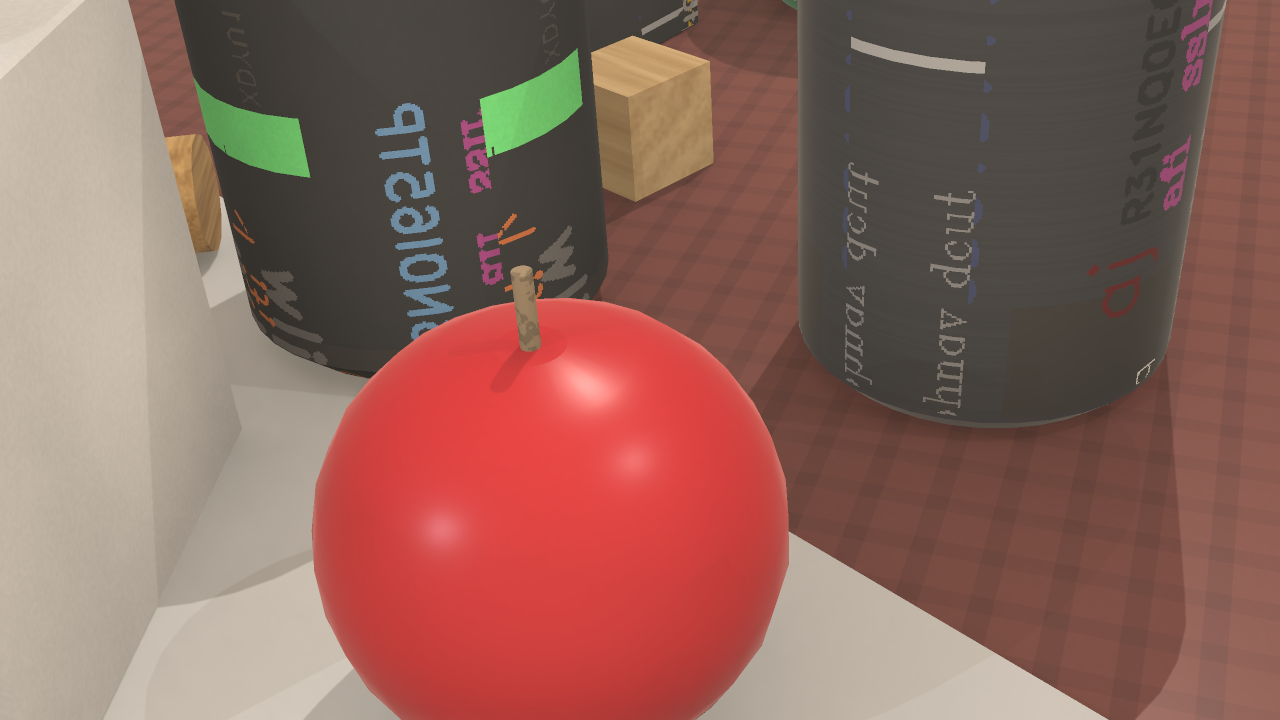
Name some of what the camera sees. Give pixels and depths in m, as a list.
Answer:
- block (651,116): 0.315 m

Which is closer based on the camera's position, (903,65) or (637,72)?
(903,65)

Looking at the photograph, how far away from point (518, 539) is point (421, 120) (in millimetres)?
98

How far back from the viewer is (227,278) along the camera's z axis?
0.302 m

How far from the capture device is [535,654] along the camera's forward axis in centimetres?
15.9

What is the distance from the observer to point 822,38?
0.735 feet

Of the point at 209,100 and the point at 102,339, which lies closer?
the point at 102,339

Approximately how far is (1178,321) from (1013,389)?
5.2cm

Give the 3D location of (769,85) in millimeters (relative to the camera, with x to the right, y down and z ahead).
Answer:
(33, -70, 370)

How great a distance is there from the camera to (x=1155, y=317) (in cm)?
24.0

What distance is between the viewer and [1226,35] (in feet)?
1.242

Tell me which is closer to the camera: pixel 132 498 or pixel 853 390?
pixel 132 498

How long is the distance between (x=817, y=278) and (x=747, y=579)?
91mm

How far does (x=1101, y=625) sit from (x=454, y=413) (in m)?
0.101

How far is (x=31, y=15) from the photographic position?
0.632ft

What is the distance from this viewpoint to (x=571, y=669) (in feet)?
0.522

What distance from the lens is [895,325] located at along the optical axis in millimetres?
237

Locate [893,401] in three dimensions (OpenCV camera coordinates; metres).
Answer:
(0.043, 0.007, 0.245)
